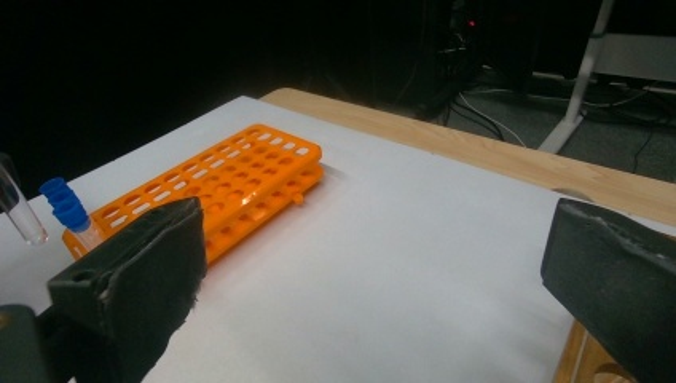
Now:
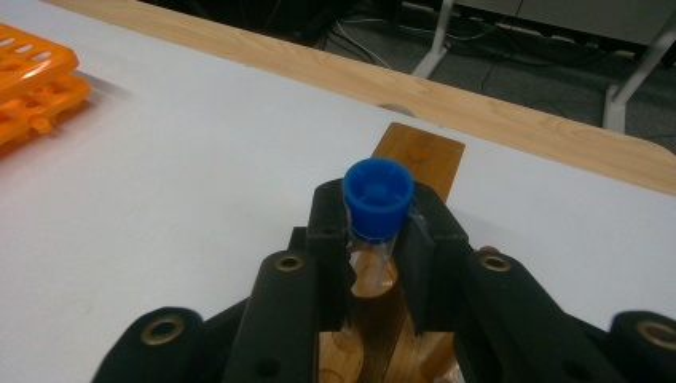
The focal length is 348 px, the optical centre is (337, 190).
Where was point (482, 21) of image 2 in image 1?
[626, 86]
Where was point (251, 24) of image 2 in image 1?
[383, 100]
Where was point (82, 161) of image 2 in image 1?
[324, 227]
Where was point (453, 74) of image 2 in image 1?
[593, 142]
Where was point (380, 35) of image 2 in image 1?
[505, 105]
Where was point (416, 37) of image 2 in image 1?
[546, 105]
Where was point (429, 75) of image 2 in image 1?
[564, 144]
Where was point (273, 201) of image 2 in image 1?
[480, 272]
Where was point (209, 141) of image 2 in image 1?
[415, 216]
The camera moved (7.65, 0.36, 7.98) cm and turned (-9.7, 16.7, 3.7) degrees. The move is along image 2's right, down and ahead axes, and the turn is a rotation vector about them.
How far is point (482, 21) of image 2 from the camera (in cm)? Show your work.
In image 1: (626, 86)
Lens distortion: small
With the camera's turn undone = (626, 86) rotated by (9.7, -16.7, -3.7) degrees = (489, 28)
Parallax in x = 489 − 482 = 7 px, too small to triangulate
Estimated depth ≈ 181.6 cm
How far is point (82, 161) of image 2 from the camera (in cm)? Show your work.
In image 1: (324, 227)
Lens distortion: small
With the camera's turn undone = (324, 227) rotated by (9.7, -16.7, -3.7) degrees = (219, 172)
Parallax in x = 219 − 82 = 137 px
Pixels from centre = 219 − 337 = -118 px
Depth = (focal length × move right − pixels from centre × move ahead) / parallax = (348 × 7.65 − (-118) × 7.98) / 137 = (2662.2 − (-941.64)) / 137 = 3603.84 / 137 = 26.3 cm
